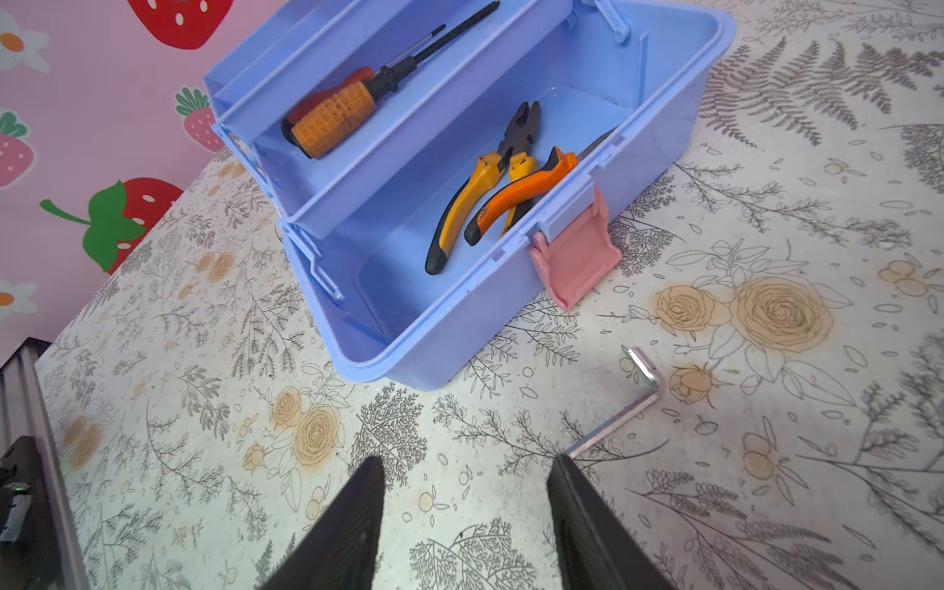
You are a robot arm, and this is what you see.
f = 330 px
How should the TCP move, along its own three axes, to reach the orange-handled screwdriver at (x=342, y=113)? 8.6 centimetres to the left, 8.5 centimetres up and 20.6 centimetres forward in the gripper frame.
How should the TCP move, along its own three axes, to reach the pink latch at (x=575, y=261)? 6.6 centimetres to the right, 1.4 centimetres up and 11.6 centimetres forward in the gripper frame.
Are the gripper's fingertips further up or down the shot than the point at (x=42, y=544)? In the shot, the gripper's fingertips appear further up.
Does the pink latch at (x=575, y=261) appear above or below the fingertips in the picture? In the picture, the pink latch at (x=575, y=261) is above the fingertips.
